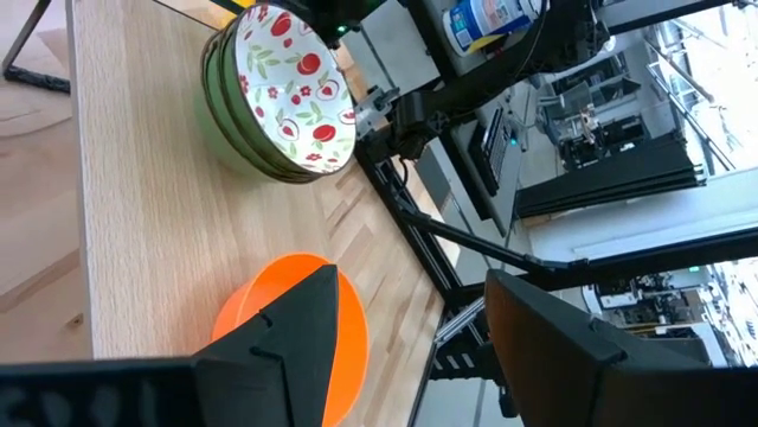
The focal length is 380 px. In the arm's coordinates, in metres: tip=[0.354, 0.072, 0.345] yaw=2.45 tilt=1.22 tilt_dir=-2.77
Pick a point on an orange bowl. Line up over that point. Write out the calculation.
Orange bowl: at (351, 346)
Going straight down, the gripper lands at: (114, 376)
Gap right in the picture ≈ 0.146 m
Gap up in the picture ≈ 0.043 m
Picture right, in the arm's axes = (cos(yaw), sin(yaw)) = (cos(2.45), sin(2.45)) = (-0.770, 0.638)
Picture up, in the arm's axes = (-sin(yaw), cos(yaw)) = (-0.638, -0.770)
Move = gap right × picture right + gap up × picture up = 0.146 × (-0.770, 0.638) + 0.043 × (-0.638, -0.770) = (-0.140, 0.060) m
Target = tip + move = (0.354, 0.072) + (-0.140, 0.060) = (0.214, 0.132) m
Length of the move = √((-0.140)² + 0.060²) = 0.152 m
Lined up to begin with (within 0.02 m)? 0.152 ≥ 0.02, so no
